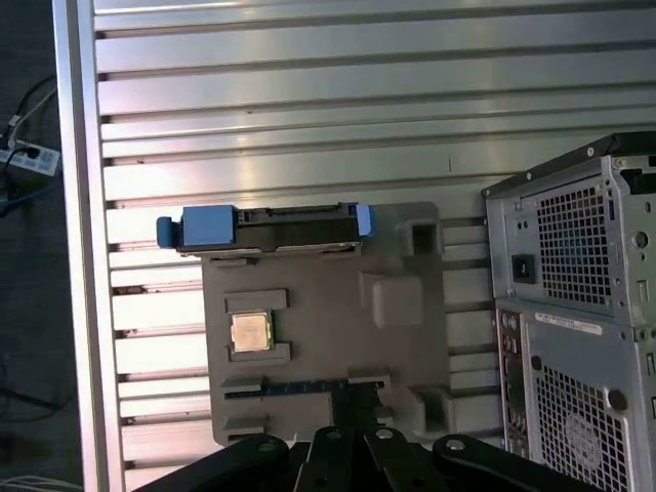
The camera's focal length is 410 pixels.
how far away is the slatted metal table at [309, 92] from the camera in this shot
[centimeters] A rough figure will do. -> 38 centimeters
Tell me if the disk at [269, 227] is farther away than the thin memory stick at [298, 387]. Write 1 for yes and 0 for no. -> 0
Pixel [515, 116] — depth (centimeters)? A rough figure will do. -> 38 centimeters
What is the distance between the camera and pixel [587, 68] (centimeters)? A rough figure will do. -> 39 centimeters
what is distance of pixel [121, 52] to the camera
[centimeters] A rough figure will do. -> 37 centimeters
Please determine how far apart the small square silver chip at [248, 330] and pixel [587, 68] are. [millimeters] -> 403 millimeters
